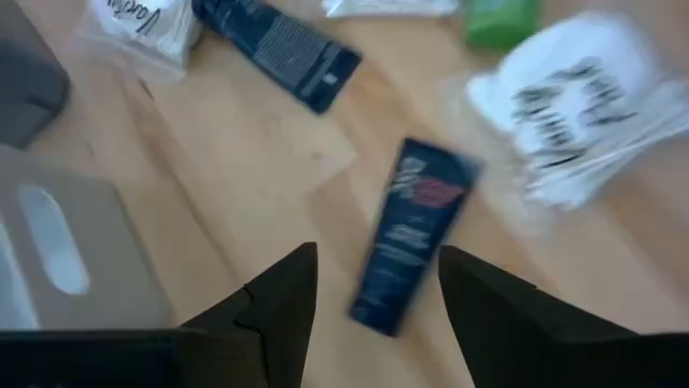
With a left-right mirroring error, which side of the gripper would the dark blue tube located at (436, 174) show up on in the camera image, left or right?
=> Left.
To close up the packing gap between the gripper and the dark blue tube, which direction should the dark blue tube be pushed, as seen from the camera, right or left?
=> Left.
